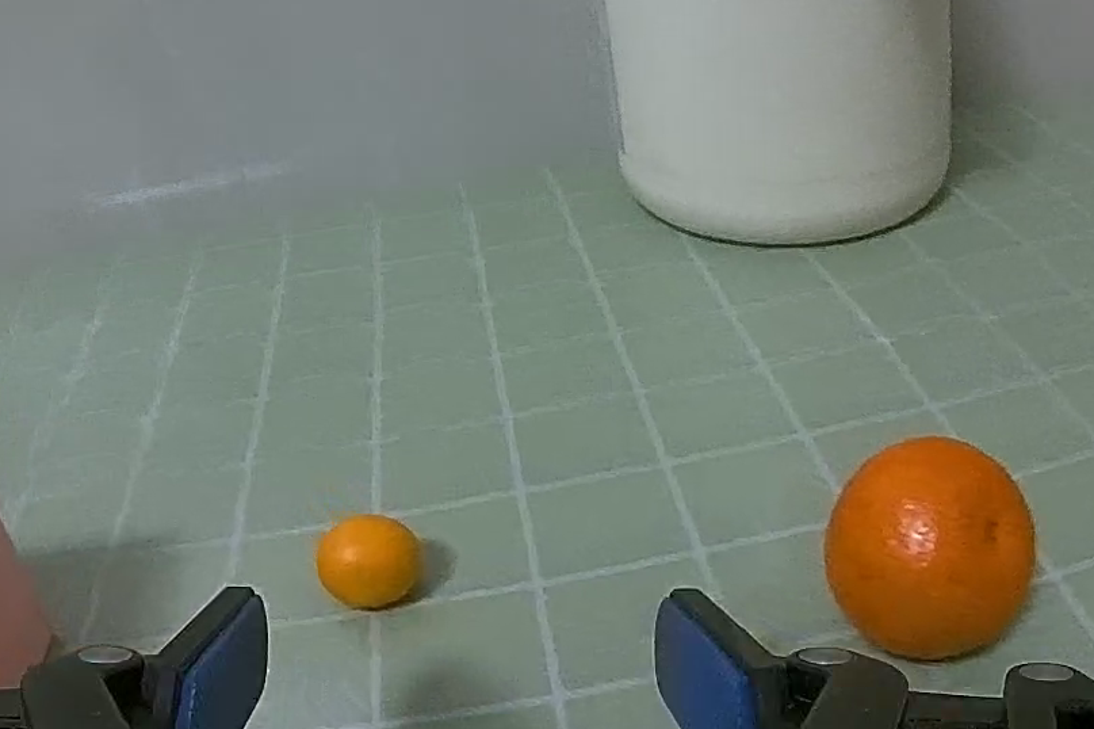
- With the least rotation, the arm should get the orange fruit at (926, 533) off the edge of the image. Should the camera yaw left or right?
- Left.
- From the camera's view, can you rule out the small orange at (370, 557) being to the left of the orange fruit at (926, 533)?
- No.
